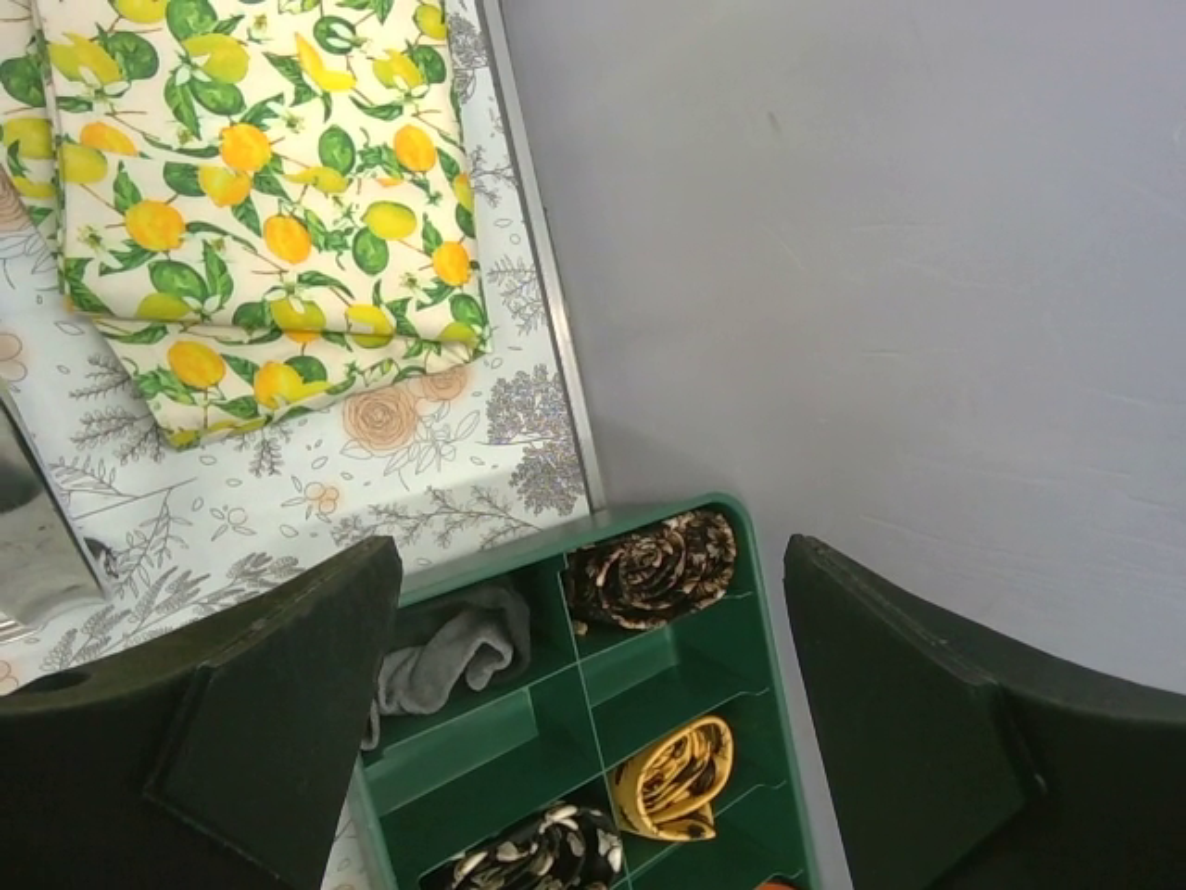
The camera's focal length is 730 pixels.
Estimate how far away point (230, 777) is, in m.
0.081
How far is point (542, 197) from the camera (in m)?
0.476
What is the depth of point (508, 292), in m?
0.421
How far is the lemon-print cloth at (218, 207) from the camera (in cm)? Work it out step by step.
True size: about 18.7 cm
Opposite edges: (41, 230), (466, 176)
Size in the image = sqrt((466 - 41)^2 + (230 - 176)^2) = 428 px
Depth = focal length * true size / size in the image = 730 * 18.7 / 428 = 31.9 cm
